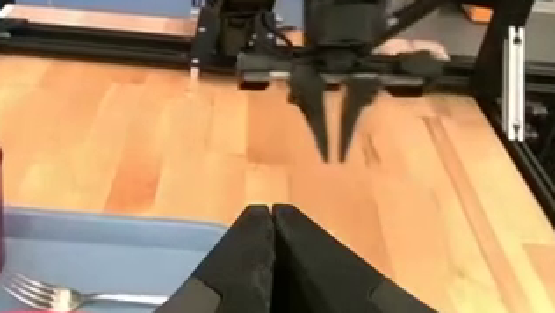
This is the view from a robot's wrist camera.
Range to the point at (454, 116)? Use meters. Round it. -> 0.79 m
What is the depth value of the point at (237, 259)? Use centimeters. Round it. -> 8 cm
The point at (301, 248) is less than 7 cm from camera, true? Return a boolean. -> False
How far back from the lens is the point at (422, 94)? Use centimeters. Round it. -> 83 cm
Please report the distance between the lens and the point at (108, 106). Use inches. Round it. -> 27 in
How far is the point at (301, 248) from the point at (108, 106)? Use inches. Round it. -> 26 in
